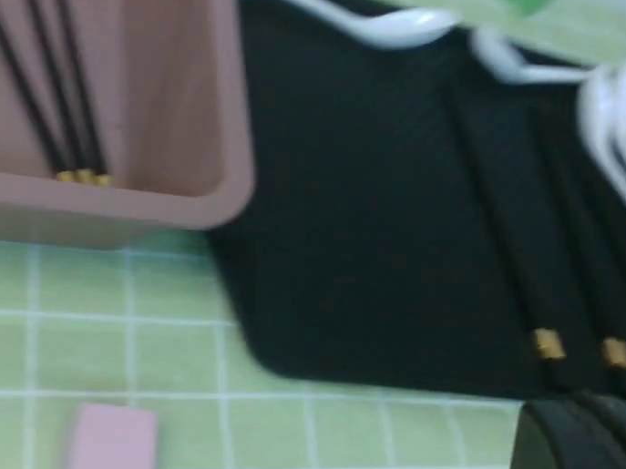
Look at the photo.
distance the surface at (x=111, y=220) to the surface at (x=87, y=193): 1.6 cm
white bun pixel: no white bun in view
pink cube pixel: (x=109, y=452)
